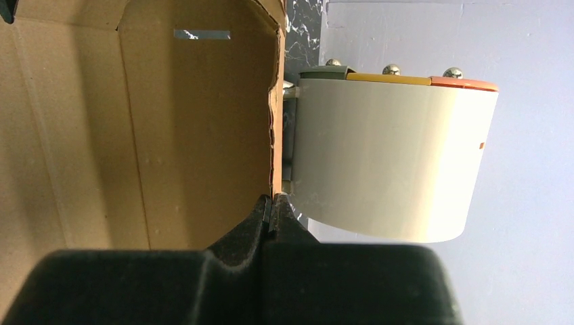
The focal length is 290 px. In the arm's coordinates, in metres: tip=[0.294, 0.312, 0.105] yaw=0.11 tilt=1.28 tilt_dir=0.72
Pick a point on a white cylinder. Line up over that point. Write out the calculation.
White cylinder: at (391, 137)
Going straight down, the gripper lands at: (138, 181)
Offset right in the picture ~ 0.176 m
Offset up in the picture ~ 0.004 m
Picture right, in the arm's axes = (cos(yaw), sin(yaw)) = (cos(0.11), sin(0.11)) = (0.994, 0.110)
Picture up, in the arm's axes = (-sin(yaw), cos(yaw)) = (-0.110, 0.994)
Move = offset right * picture right + offset up * picture up = 0.176 * (0.994, 0.110) + 0.004 * (-0.110, 0.994) = (0.175, 0.023) m
Goal = tip + move = (0.294, 0.312) + (0.175, 0.023) = (0.469, 0.335) m
Length of the move = sqrt(0.175**2 + 0.023**2) = 0.177 m
Lined up already (within 0.02 m)? 0.177 >= 0.02, so no
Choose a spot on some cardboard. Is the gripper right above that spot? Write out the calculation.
Cardboard: at (140, 128)
Going straight down, the gripper lands at: (138, 181)
Offset right in the picture ~ 0.006 m
Offset up in the picture ~ 0.030 m
Picture right, in the arm's axes = (cos(yaw), sin(yaw)) = (cos(0.11), sin(0.11)) = (0.994, 0.110)
Picture up, in the arm's axes = (-sin(yaw), cos(yaw)) = (-0.110, 0.994)
Move = offset right * picture right + offset up * picture up = 0.006 * (0.994, 0.110) + 0.030 * (-0.110, 0.994) = (0.003, 0.030) m
Goal = tip + move = (0.294, 0.312) + (0.003, 0.030) = (0.297, 0.342) m
Length of the move = sqrt(0.003**2 + 0.030**2) = 0.030 m
Lined up (within 0.02 m)? 0.030 >= 0.02, so no
